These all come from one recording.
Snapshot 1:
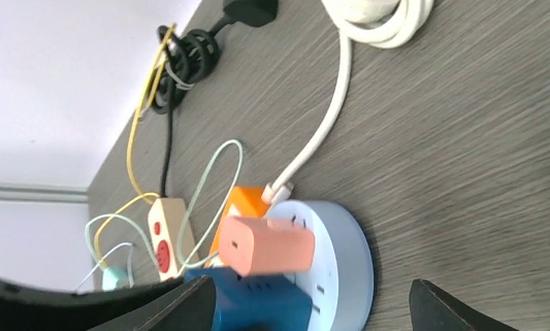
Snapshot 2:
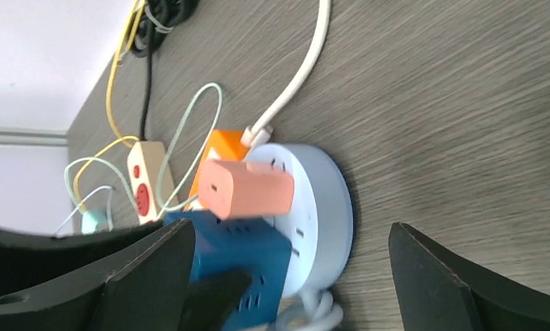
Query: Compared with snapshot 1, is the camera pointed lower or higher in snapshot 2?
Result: lower
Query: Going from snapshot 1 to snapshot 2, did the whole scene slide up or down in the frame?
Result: up
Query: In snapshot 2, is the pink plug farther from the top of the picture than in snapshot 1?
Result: no
